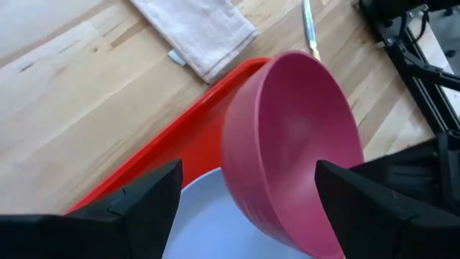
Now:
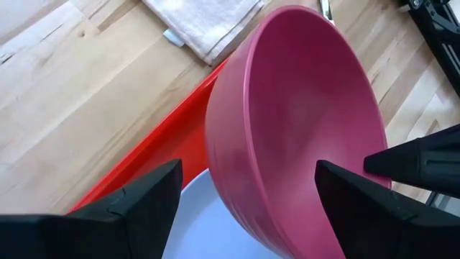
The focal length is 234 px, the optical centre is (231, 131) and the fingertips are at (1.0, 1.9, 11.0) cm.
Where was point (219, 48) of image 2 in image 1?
[217, 69]
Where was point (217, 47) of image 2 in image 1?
[215, 68]
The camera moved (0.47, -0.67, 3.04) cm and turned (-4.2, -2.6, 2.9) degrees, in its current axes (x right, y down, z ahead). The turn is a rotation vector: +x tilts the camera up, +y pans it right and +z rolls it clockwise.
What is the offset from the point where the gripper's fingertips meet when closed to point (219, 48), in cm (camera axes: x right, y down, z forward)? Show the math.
Match in image 1: (217, 69)
Lens distortion: small
Without the rotation = (217, 69) rotated by (4.2, 2.6, -2.9) degrees = (224, 51)
Shift in x = 224 - 219 = 5 px, too small to triangulate
Estimated depth ~ 29.2 cm
Right of the camera = (x - centre x) * depth / focal length = (219 - 231) * 29.2 / 234 = -1.5 cm
Down from the camera = (y - centre y) * depth / focal length = (48 - 131) * 29.2 / 234 = -10.4 cm
Offset = (right, down, depth) - fingertips = (-1.5, -10.4, 29.2) - (1.0, 1.9, 11.0) = (-2.5, -12.3, 18.2) cm
Between the fingers? no
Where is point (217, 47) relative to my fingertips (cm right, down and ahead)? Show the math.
Match in image 1: (215, 68)
Lens distortion: small
Without the rotation = (215, 68) rotated by (4.2, 2.6, -2.9) degrees = (222, 50)
Shift in x = 222 - 217 = 5 px, too small to triangulate
Estimated depth ~ 29.1 cm
Right of the camera = (x - centre x) * depth / focal length = (217 - 231) * 29.1 / 234 = -1.7 cm
Down from the camera = (y - centre y) * depth / focal length = (47 - 131) * 29.1 / 234 = -10.4 cm
Offset = (right, down, depth) - fingertips = (-1.7, -10.4, 29.1) - (1.0, 1.9, 11.0) = (-2.7, -12.3, 18.1) cm
Between the fingers? no
